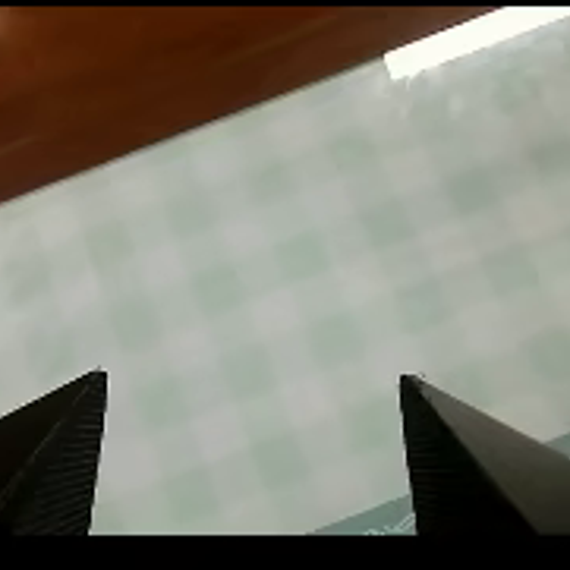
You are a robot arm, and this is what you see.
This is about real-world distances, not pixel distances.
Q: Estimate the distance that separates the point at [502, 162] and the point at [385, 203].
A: 4.2 inches
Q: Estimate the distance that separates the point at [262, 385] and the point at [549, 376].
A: 8.9 inches
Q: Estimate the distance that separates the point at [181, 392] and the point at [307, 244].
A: 6.5 inches
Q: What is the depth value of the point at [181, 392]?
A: 24.6 inches
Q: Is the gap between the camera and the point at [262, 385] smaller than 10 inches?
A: No
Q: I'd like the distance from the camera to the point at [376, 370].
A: 24.2 inches
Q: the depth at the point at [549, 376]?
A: 23.7 inches
